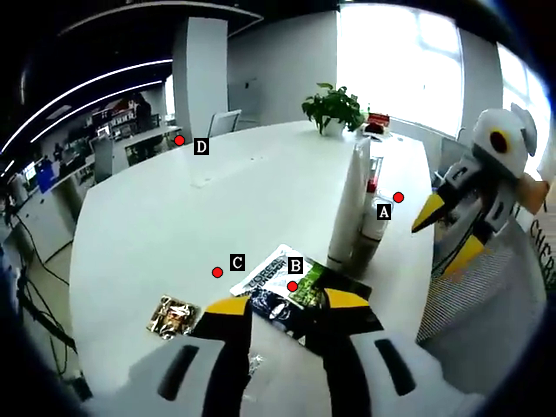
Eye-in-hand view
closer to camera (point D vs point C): point C
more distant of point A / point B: point A
